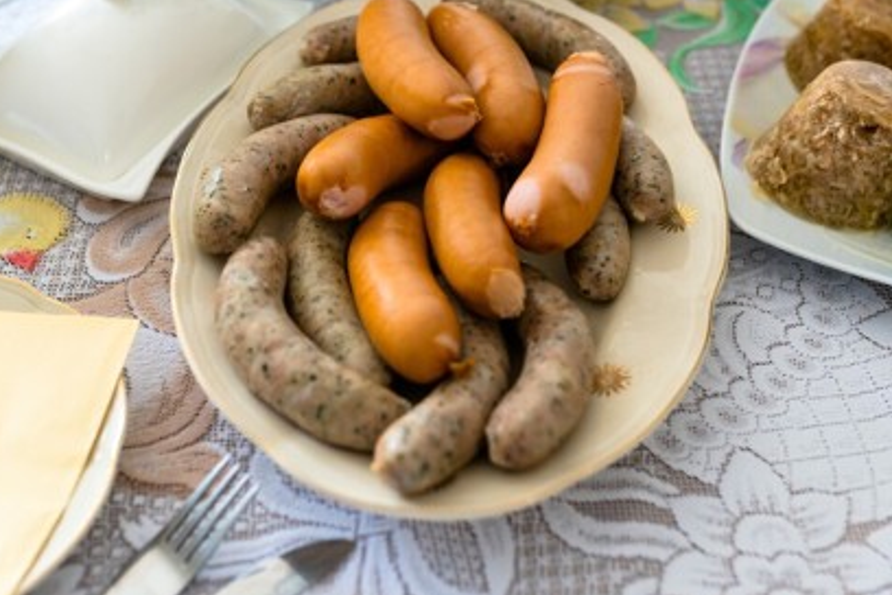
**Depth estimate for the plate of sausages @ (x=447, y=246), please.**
Around 674 mm.

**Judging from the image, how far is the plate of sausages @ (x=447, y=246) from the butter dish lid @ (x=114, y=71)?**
Around 215 mm.

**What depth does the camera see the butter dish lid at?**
Around 794 mm.

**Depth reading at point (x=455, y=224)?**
Around 678 mm.

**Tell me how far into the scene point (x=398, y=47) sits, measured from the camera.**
Around 741 mm.

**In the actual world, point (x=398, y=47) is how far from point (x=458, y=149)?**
Around 54 mm.

